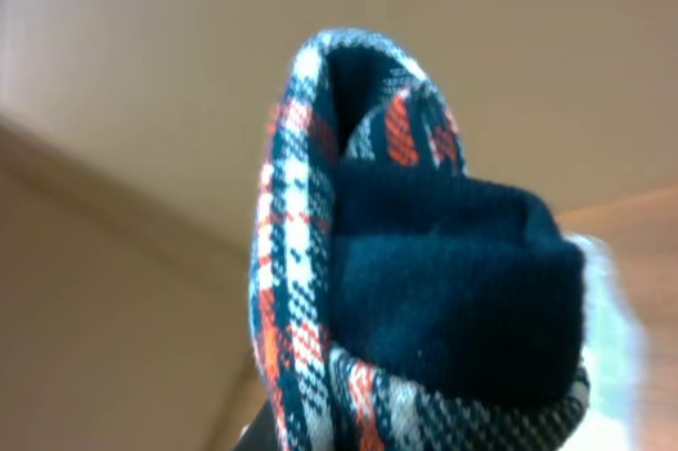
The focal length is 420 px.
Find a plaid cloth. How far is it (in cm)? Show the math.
Position in the image: (369, 405)
Opposite edges: (252, 245), (570, 245)
Size in pixels = 570 − 252 = 318 px
Actual size ≈ 4.8 cm
Distance from the camera = focal length × actual size ÷ size in pixels = 420 × 4.8 ÷ 318 = 6.3 cm
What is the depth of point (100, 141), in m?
0.85
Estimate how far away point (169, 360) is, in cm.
98.1
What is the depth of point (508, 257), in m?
0.06
